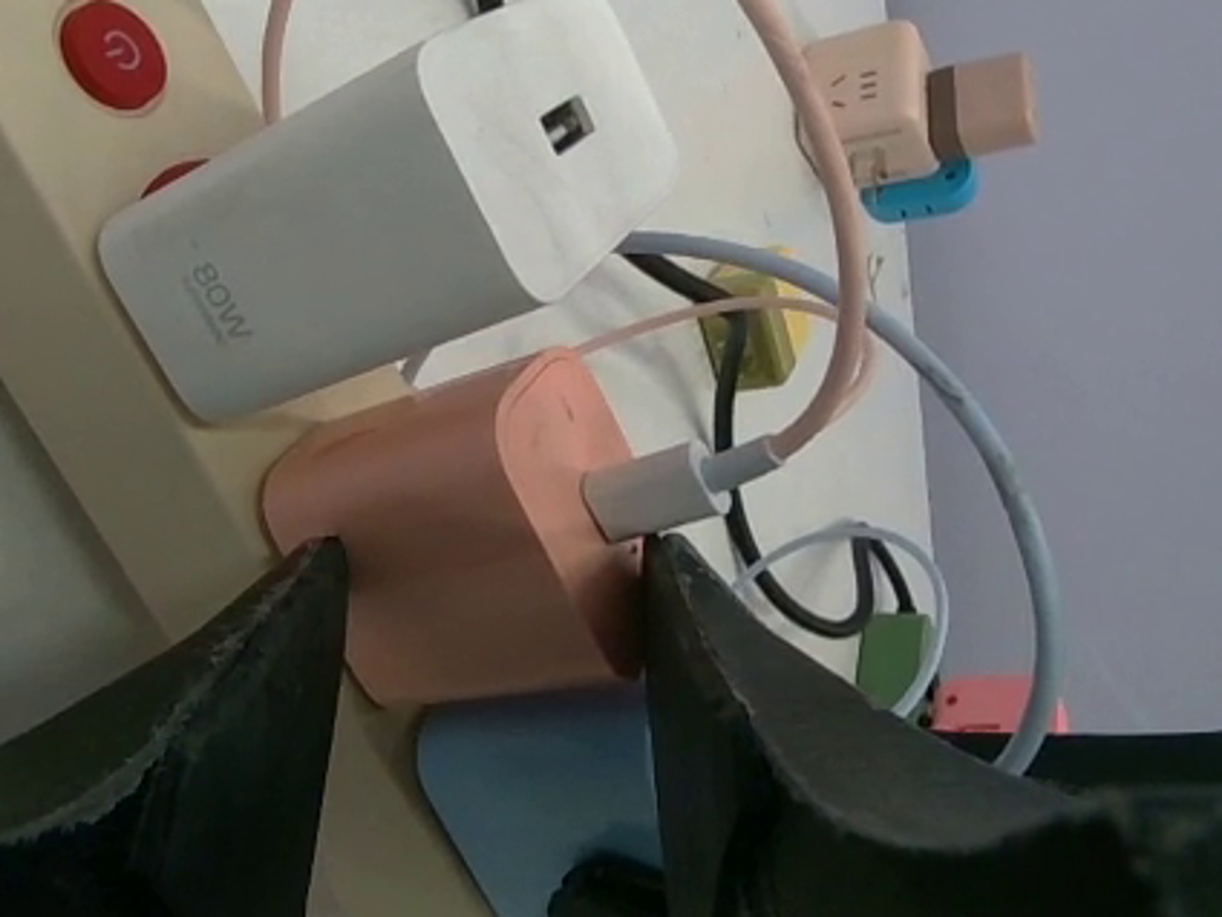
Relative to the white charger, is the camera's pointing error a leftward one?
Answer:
no
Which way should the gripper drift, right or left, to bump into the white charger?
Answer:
left
